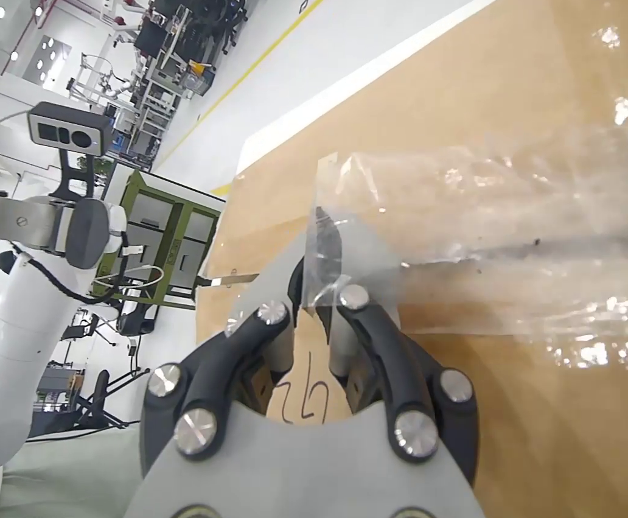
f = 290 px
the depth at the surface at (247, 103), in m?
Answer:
2.605 m
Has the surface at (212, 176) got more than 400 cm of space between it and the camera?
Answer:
no
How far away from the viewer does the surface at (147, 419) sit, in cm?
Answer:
6.5 cm
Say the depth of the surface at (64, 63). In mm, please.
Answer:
4644 mm
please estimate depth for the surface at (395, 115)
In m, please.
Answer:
0.162 m
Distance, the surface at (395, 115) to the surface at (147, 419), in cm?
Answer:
17.4 cm
